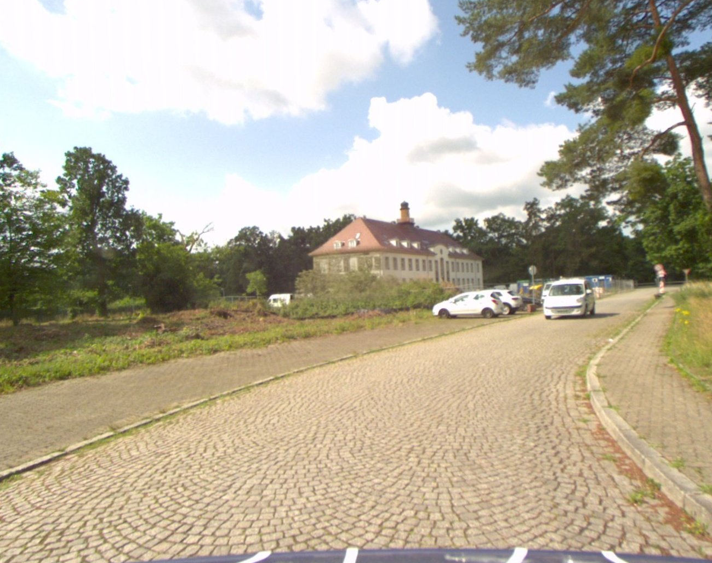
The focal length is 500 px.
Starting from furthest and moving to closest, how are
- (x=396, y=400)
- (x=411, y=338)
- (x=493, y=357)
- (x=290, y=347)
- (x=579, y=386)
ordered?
1. (x=411, y=338)
2. (x=290, y=347)
3. (x=493, y=357)
4. (x=579, y=386)
5. (x=396, y=400)

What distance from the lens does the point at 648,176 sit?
71.1ft

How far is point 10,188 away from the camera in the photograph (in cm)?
4562

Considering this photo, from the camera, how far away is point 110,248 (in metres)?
66.9

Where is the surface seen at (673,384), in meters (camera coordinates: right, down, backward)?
(4.85, 1.58, -7.61)

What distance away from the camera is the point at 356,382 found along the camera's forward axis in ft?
33.0

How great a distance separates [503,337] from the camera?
1684cm

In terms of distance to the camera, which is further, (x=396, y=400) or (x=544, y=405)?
(x=396, y=400)

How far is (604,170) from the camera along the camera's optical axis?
27018 millimetres

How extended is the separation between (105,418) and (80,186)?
65.4 metres

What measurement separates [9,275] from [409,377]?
4884cm

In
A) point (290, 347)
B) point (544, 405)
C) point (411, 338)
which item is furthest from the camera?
point (411, 338)

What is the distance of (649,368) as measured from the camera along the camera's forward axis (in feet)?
30.1

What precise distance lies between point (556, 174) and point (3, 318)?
5584cm

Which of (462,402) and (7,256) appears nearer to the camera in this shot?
(462,402)

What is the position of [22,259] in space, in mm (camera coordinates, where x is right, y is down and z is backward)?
(-30720, -1993, -45798)

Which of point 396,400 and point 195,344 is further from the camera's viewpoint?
point 195,344

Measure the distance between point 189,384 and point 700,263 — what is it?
71.6 metres

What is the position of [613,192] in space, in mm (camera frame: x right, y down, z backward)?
(14505, -4977, -28466)

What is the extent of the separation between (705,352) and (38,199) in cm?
5514

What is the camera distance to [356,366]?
1210cm

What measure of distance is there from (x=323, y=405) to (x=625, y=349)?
834 cm

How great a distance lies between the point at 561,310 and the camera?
22.5 meters
